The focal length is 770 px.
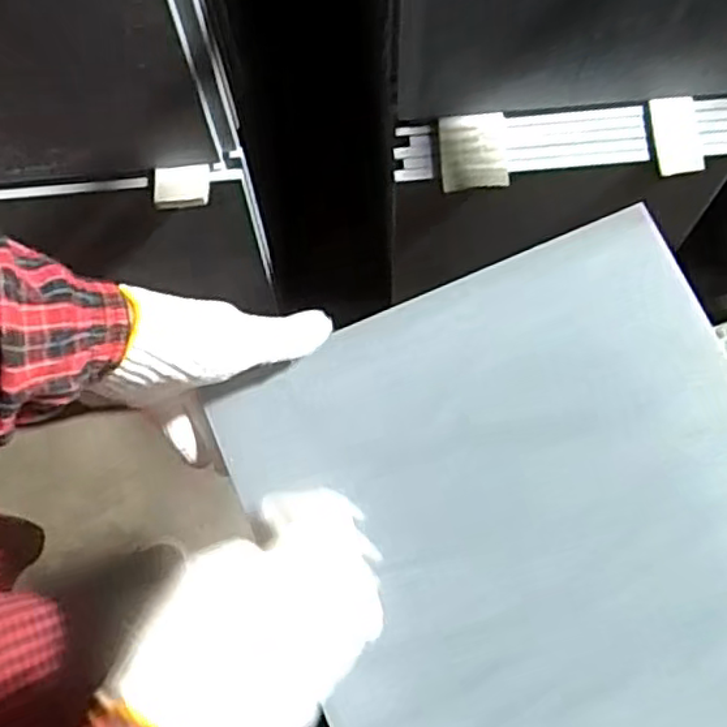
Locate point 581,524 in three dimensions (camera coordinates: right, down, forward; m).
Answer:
(0.127, 0.093, 0.448)

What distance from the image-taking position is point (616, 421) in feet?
1.503

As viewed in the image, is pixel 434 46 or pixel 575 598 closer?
pixel 575 598

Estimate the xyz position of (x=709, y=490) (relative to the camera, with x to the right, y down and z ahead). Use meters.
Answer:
(0.203, 0.074, 0.452)

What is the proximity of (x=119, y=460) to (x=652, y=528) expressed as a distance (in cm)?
80.7

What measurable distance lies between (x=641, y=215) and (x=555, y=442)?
15.6 cm

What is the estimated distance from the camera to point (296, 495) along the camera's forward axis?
440 millimetres

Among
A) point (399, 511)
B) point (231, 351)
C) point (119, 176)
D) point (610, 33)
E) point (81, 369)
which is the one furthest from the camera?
point (119, 176)

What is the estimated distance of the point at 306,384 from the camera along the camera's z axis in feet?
1.540

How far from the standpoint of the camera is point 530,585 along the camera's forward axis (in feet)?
1.453

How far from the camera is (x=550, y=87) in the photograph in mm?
644

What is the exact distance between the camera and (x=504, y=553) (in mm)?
446

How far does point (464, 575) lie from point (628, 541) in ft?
0.319

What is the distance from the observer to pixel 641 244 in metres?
0.480

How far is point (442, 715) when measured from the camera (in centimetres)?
42.8

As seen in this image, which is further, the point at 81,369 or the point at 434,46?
the point at 434,46

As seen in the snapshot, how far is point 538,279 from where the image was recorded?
1.575 ft

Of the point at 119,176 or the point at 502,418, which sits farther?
the point at 119,176

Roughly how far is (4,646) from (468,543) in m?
0.334

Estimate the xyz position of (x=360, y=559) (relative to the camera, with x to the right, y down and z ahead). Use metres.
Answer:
(-0.002, 0.108, 0.426)

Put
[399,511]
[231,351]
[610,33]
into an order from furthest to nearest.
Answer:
[610,33]
[399,511]
[231,351]

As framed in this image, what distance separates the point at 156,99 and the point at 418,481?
356mm

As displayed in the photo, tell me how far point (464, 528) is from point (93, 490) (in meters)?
0.743
